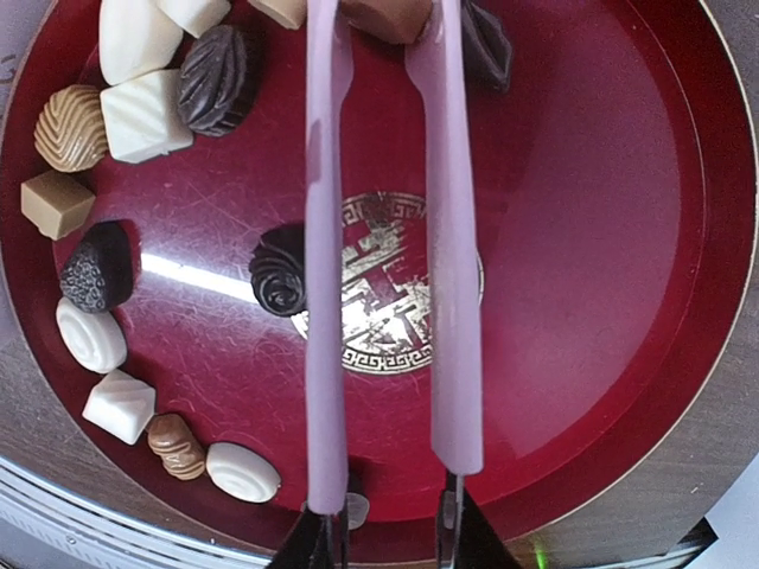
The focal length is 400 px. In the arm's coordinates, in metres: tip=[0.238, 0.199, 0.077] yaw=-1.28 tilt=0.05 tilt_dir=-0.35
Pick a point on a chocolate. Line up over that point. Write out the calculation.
Chocolate: pixel (219, 80)
Going straight down, the gripper lands at: (385, 362)
Gap right in the picture ≈ -0.046 m
Gap up in the picture ≈ 0.102 m
Picture right, in the arm's axes = (cos(yaw), sin(yaw)) = (cos(-1.28), sin(-1.28)) = (0.287, -0.958)
Picture up, in the arm's axes = (-sin(yaw), cos(yaw)) = (0.958, 0.287)
Move = gap right × picture right + gap up × picture up = -0.046 × (0.287, -0.958) + 0.102 × (0.958, 0.287) = (0.085, 0.073) m
Target = tip + move = (0.238, 0.199) + (0.085, 0.073) = (0.323, 0.272) m
Distance to move = √(0.085² + 0.073²) = 0.112 m
Lined up already (within 0.02 m)? 0.112 ≥ 0.02, so no
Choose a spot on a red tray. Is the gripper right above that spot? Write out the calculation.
Red tray: pixel (614, 180)
Going straight down, the gripper lands at: (385, 362)
Gap right in the picture ≈ 0.086 m
Gap up in the picture ≈ 0.070 m
Picture right, in the arm's axes = (cos(yaw), sin(yaw)) = (cos(-1.28), sin(-1.28)) = (0.287, -0.958)
Picture up, in the arm's axes = (-sin(yaw), cos(yaw)) = (0.958, 0.287)
Move = gap right × picture right + gap up × picture up = 0.086 × (0.287, -0.958) + 0.070 × (0.958, 0.287) = (0.092, -0.062) m
Target = tip + move = (0.238, 0.199) + (0.092, -0.062) = (0.330, 0.137) m
Distance to move = √(0.092² + (-0.062)²) = 0.111 m
Lined up (within 0.02 m)? 0.111 ≥ 0.02, so no
